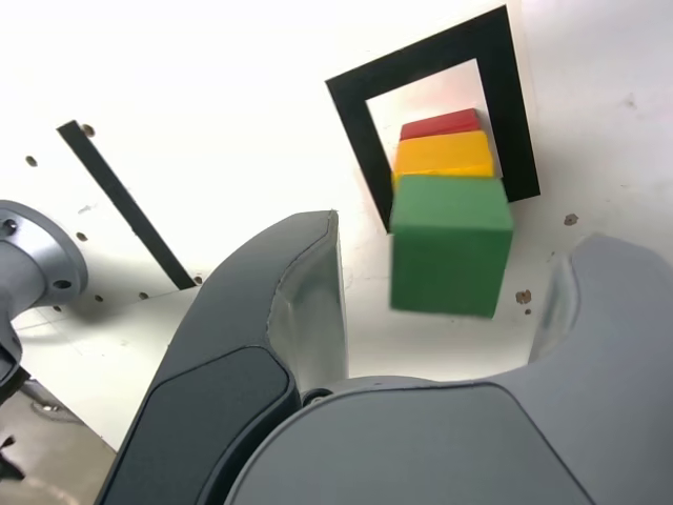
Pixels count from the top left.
Given the spot at pixel (92,39) and the spot at pixel (205,420), the farther one from the lens is the spot at pixel (92,39).
The straight-line distance between the spot at pixel (127,203) and the spot at pixel (56,327) is 21 centimetres.
The image puts the spot at pixel (127,203) at a depth of 31 centimetres.
Of the spot at pixel (315,35) and the spot at pixel (56,327), the one farther from the camera is the spot at pixel (56,327).
